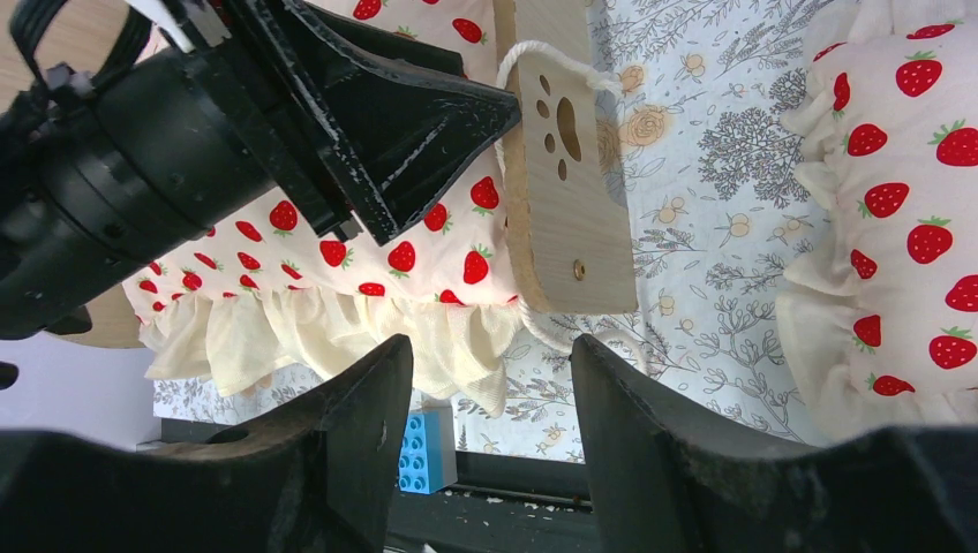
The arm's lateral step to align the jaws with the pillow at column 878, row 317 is 0.190 m to the right.
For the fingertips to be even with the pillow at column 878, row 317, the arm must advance 0.061 m.
